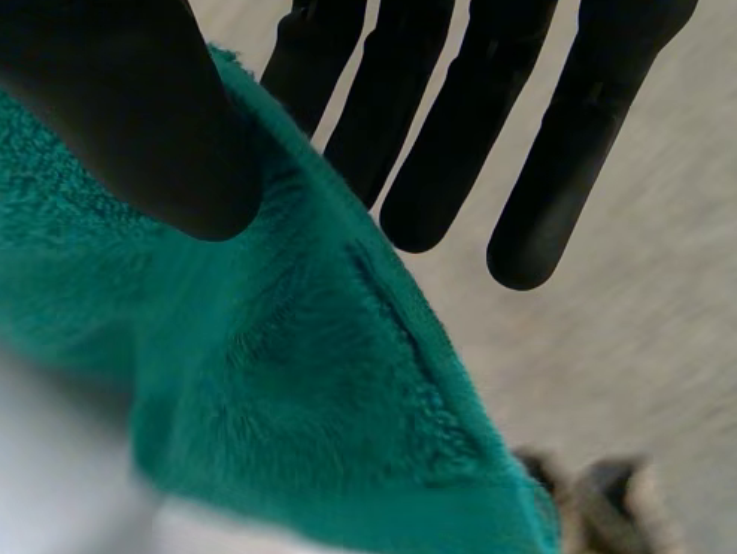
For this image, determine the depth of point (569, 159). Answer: approximately 12.0 centimeters
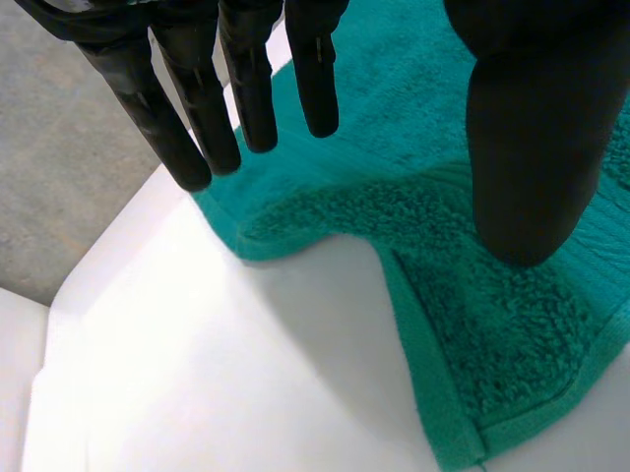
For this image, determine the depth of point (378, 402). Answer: approximately 14.3 centimeters
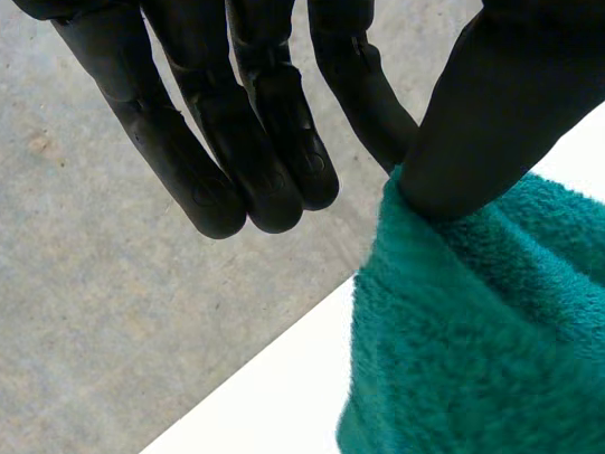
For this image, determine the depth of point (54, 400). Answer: approximately 60.0 centimeters
